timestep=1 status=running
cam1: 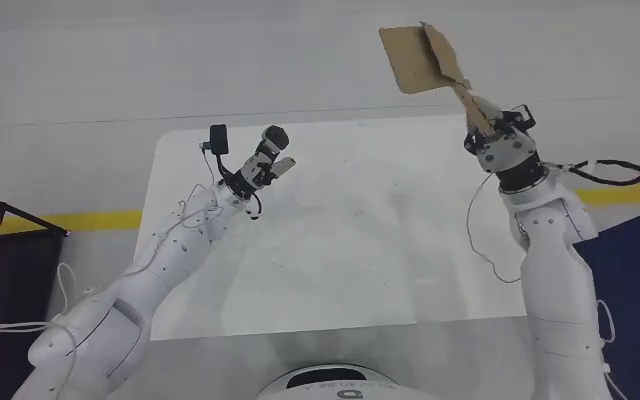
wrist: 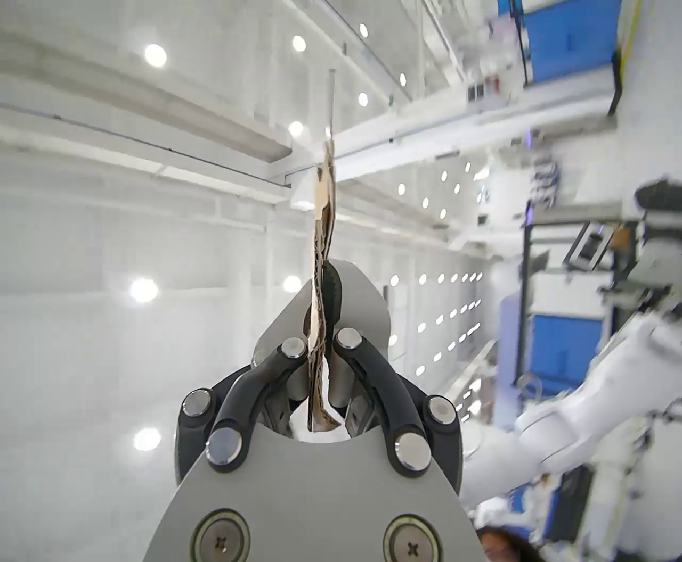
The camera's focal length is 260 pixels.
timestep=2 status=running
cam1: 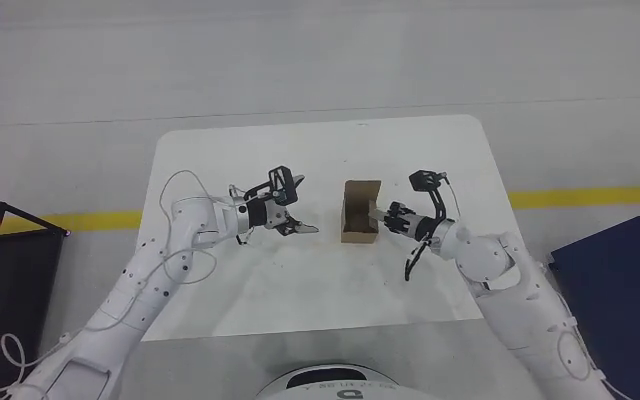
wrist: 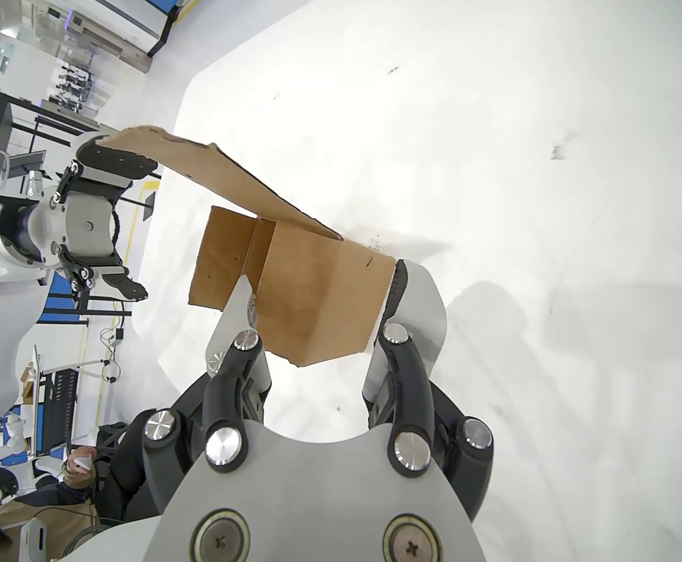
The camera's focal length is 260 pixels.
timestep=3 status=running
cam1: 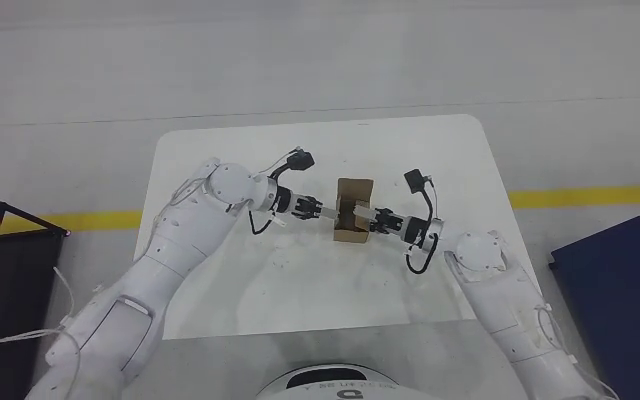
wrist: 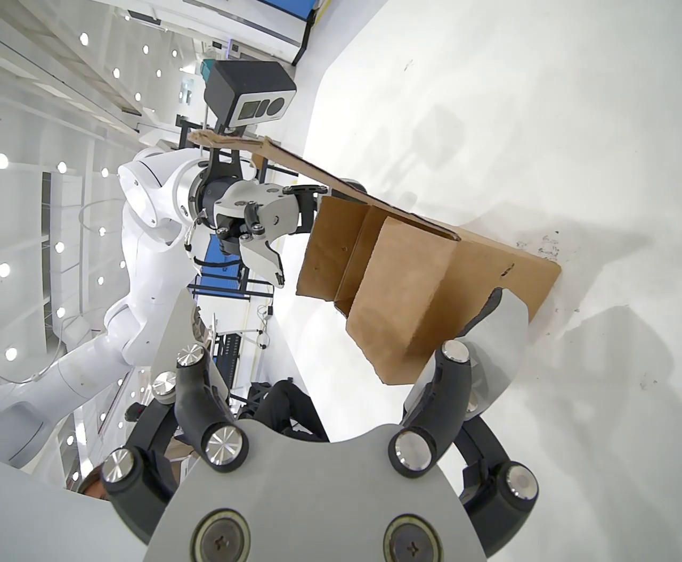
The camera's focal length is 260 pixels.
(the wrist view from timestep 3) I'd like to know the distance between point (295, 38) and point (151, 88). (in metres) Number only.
2.76

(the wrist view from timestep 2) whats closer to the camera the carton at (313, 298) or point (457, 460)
point (457, 460)

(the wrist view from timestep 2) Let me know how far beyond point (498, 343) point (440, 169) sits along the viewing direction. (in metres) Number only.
0.04

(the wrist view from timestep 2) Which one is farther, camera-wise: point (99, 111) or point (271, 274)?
point (99, 111)

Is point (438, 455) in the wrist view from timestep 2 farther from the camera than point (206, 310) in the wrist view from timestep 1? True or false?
False

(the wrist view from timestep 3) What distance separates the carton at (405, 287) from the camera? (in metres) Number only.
0.12

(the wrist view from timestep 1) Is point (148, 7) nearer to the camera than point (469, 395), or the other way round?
point (148, 7)

